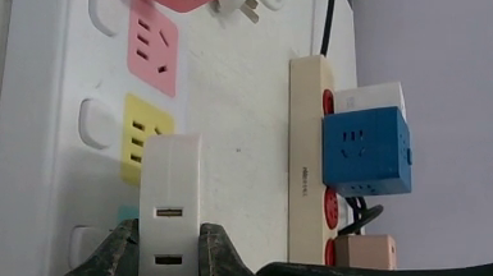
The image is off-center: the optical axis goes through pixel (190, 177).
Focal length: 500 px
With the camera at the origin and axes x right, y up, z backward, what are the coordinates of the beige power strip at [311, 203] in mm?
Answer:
(99, -22, -410)
